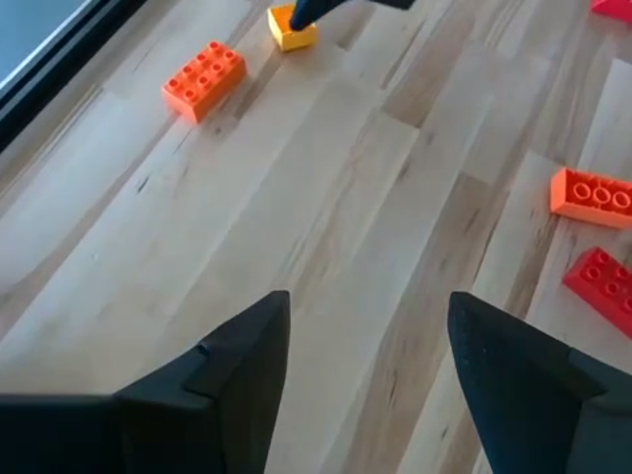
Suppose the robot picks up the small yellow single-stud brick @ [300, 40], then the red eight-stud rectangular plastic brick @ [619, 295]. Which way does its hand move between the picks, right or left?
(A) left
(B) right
(B) right
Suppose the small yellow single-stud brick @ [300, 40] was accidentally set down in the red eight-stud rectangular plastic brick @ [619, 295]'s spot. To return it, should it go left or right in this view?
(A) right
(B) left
(B) left
